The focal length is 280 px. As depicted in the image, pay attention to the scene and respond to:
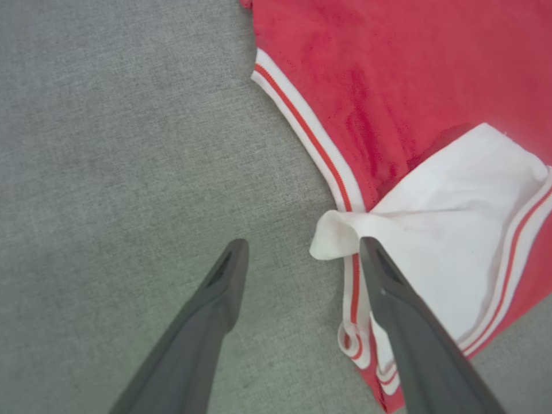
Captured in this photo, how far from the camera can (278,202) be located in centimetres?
15.7

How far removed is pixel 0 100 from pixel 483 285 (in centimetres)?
28.9

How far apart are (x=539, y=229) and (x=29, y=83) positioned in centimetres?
31.1

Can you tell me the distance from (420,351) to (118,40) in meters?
0.210

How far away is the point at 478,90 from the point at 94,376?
0.274 meters

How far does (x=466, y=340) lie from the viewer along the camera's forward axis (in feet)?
0.459

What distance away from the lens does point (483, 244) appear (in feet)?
0.501

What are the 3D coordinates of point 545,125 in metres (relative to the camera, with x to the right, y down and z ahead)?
(0.183, -0.055, 0.164)

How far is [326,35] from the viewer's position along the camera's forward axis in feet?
0.528

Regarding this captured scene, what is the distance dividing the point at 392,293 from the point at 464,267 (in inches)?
4.24

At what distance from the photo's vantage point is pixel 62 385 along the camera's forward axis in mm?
146

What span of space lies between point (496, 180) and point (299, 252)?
5.04 inches

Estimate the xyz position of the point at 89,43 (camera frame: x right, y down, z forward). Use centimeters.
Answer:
(-10.7, -9.4, 16.6)

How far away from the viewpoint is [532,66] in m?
0.167

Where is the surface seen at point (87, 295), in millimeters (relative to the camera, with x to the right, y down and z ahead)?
(-93, 44, 148)

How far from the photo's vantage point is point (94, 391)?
5.73 inches

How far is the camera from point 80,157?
15.8 centimetres

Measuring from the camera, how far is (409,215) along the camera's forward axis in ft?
0.491
